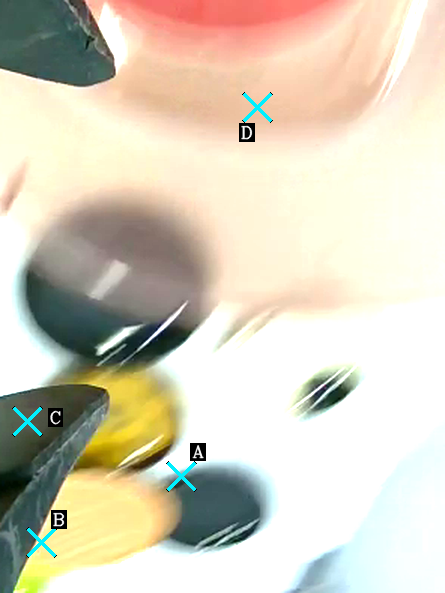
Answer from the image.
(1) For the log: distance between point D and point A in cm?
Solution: 41.0 centimetres
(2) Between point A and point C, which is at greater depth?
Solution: Point A
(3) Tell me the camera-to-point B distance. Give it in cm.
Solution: 63.9 centimetres
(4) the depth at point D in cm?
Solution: 39.5 centimetres
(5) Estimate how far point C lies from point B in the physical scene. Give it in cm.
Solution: 59.8 centimetres
